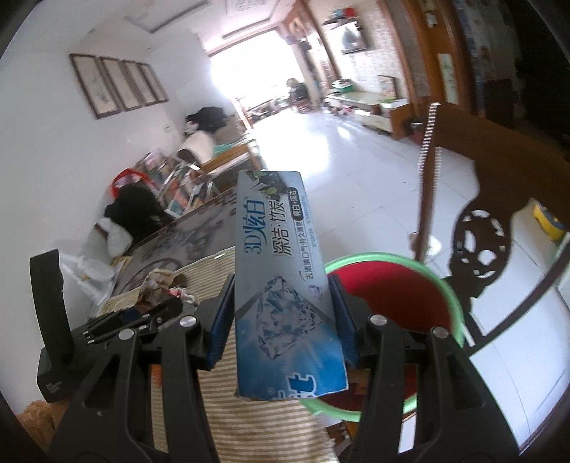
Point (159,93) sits 2.29 m from the camera.
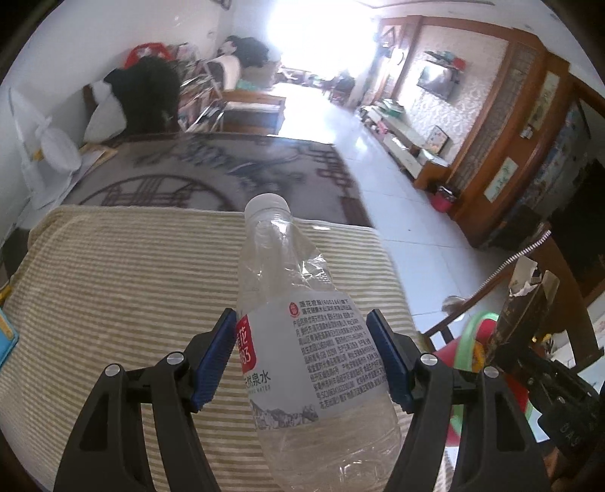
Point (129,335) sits 0.21 m from the camera.
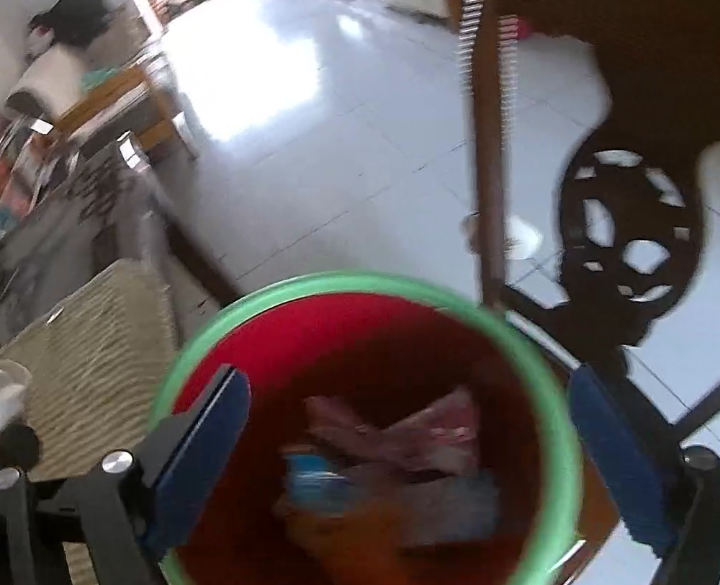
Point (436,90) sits 1.77 m from the camera.
